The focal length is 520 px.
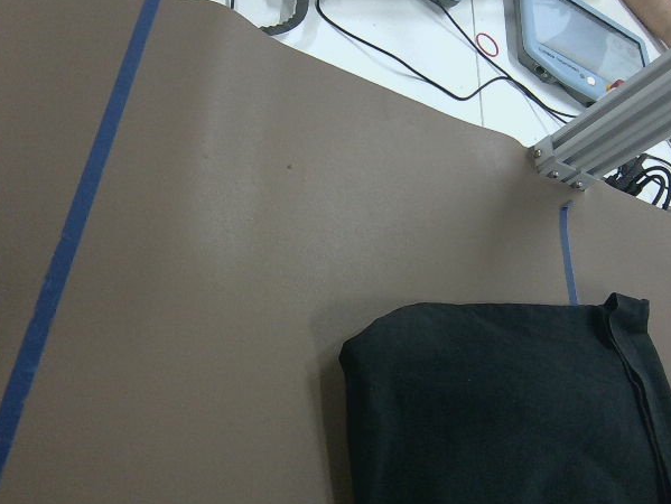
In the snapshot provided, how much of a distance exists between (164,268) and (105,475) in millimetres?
113

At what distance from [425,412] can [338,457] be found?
0.064 metres

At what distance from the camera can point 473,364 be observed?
37.3cm

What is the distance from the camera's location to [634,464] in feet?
1.339

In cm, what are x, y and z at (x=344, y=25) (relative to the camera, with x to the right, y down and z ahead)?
(1.1, -27.7, 63.5)

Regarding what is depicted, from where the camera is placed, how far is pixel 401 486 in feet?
1.026

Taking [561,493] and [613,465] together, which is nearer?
[561,493]

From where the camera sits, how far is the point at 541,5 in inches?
32.70

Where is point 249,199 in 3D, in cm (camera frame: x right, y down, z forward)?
(-5.8, -3.5, 35.3)

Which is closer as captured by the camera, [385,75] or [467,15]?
[385,75]

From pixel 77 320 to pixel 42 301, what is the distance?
0.79 inches

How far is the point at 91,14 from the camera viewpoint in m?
0.353

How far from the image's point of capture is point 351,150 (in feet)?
1.351

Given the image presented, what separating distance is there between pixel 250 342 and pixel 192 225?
0.267ft

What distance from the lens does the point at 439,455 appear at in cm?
33.2

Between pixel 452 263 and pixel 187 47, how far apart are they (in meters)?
0.257

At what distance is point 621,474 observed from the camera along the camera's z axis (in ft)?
1.311

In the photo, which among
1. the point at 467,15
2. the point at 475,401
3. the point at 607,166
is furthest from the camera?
the point at 467,15

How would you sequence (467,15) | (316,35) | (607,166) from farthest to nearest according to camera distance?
(467,15)
(316,35)
(607,166)

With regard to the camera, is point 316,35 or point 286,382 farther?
point 316,35

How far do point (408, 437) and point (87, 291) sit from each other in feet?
0.680

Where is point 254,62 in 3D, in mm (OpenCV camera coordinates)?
(-62, -146, 402)

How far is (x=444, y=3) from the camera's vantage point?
73.6 cm
